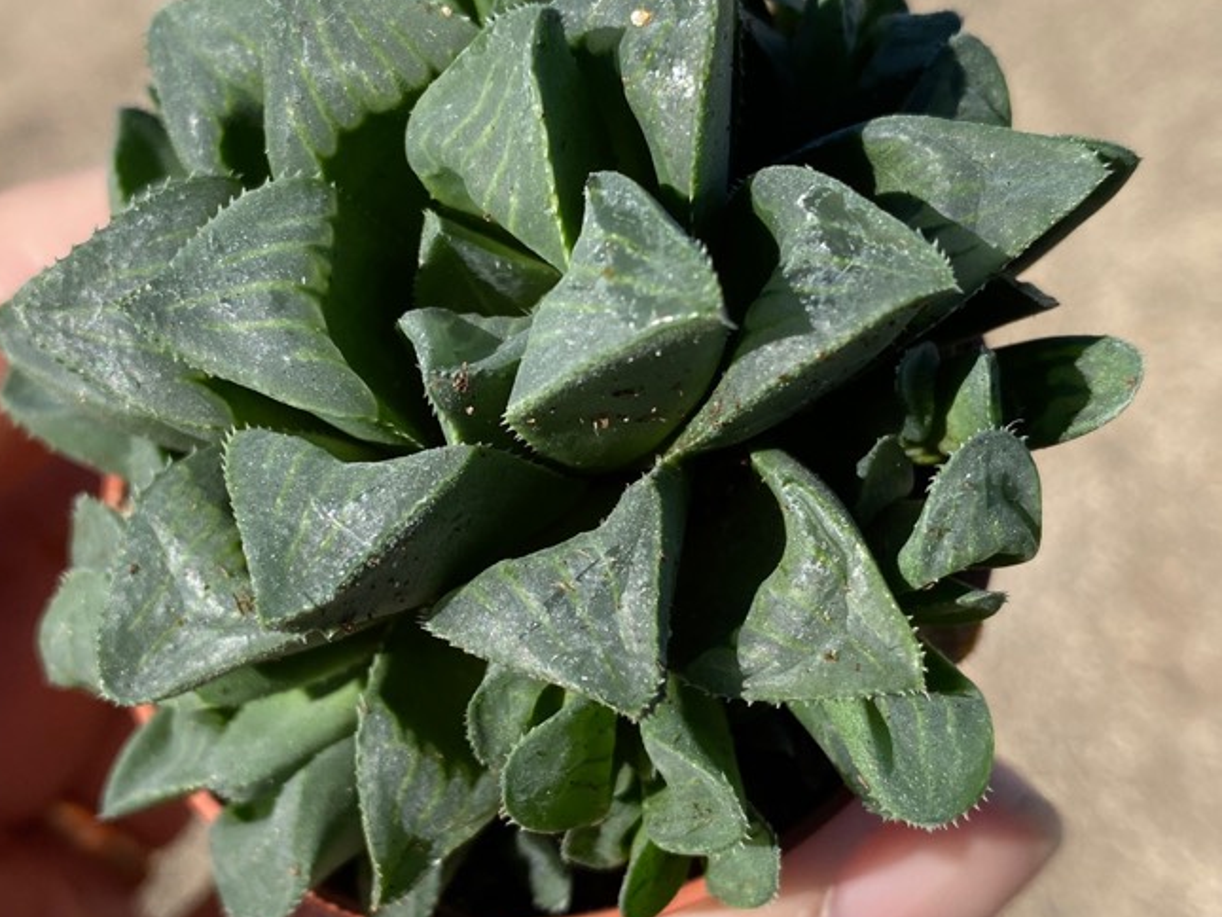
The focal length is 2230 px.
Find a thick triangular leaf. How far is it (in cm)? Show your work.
Pixel: (377, 523)
Opposite edges: (241, 535), (571, 501)
Span in the image = √((571 − 241)² + (535 − 501)²) = 332 px
Actual span ≈ 2.0 cm
Depth = focal length × actual span / span in the image = 2230 × 2.0 / 332 = 13.4 cm
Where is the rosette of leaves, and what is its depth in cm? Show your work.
Pixel: (554, 410)
Opposite edges: (108, 808), (952, 21)
Span in the image = √((952 − 108)² + (808 − 21)²) = 1154 px
Actual span ≈ 7.2 cm
Depth = focal length × actual span / span in the image = 2230 × 7.2 / 1154 = 13.9 cm
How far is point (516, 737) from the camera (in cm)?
14.3
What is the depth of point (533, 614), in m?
0.13
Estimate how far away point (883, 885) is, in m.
0.18
